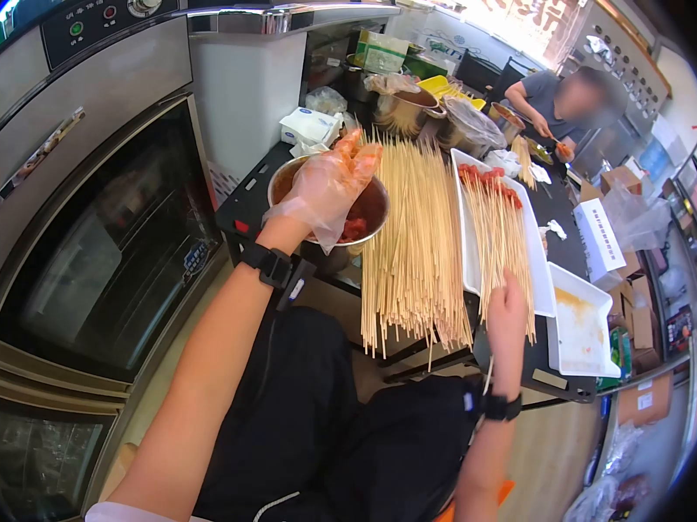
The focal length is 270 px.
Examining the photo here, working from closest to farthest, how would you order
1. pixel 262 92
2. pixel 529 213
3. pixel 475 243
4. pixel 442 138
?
pixel 262 92
pixel 475 243
pixel 529 213
pixel 442 138

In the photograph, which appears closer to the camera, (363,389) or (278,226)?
(278,226)

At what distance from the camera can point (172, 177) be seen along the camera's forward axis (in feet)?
1.872

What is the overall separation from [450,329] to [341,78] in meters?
0.805

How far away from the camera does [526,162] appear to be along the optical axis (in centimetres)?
78.3

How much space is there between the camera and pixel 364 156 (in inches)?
11.81

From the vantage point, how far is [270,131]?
48.1cm

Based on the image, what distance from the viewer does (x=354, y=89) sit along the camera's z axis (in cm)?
70.3

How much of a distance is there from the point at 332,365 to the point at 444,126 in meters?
0.638

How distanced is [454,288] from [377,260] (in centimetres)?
13.4

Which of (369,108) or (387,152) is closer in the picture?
(387,152)

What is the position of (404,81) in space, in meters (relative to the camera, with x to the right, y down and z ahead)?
(0.138, -0.417, 0.513)

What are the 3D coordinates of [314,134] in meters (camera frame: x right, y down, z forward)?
(-0.065, -0.251, 0.489)

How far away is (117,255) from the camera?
0.396 meters

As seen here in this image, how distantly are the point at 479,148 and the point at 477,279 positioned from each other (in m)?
0.402

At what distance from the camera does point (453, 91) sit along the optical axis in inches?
34.59

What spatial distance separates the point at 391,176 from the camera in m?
0.515

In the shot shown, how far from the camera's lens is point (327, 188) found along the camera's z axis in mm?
280

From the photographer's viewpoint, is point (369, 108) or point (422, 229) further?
point (369, 108)

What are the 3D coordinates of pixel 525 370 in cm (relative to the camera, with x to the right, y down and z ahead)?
(33.9, 20.4, 39.6)

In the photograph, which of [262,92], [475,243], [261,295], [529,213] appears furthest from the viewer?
[529,213]

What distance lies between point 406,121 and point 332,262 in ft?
1.392

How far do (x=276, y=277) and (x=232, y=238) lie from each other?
0.192m
